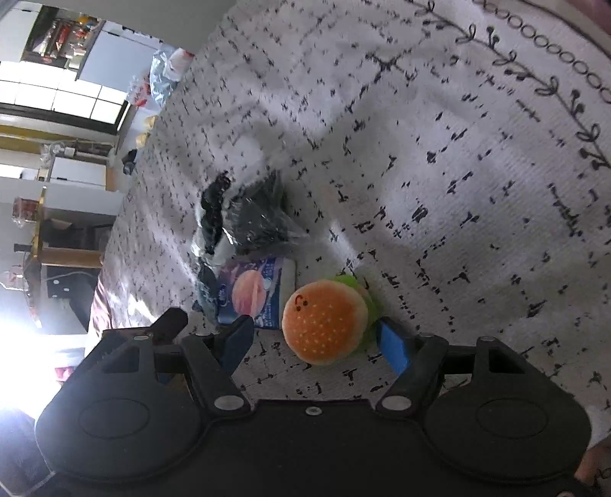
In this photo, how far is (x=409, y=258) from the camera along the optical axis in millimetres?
146

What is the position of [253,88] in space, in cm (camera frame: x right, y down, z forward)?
(-5.9, -16.2, 24.3)

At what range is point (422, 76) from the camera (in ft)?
0.461

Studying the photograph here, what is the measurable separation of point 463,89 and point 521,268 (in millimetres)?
101

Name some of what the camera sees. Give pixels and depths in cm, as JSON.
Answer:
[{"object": "burger toy", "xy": [325, 323], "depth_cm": 11.8}, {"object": "dark plastic bag", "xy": [256, 218], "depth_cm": 18.8}, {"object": "blue packet", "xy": [256, 291], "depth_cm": 19.1}]

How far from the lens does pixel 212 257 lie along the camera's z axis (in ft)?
0.753

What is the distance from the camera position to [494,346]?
76 millimetres

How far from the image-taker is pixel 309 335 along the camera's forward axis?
0.390ft

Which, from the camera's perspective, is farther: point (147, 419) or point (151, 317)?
point (151, 317)

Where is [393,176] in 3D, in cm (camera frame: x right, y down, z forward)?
(4.6, -4.4, 15.5)

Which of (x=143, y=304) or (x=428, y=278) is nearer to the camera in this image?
(x=428, y=278)

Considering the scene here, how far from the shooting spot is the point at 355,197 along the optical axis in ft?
0.565

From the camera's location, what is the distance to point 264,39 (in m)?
0.236

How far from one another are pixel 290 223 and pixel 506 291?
0.138 metres

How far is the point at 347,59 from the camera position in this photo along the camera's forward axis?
0.569 feet

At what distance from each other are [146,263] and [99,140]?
118.19 inches

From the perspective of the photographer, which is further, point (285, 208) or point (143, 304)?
point (143, 304)

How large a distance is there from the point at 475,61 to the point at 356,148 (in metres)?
0.098
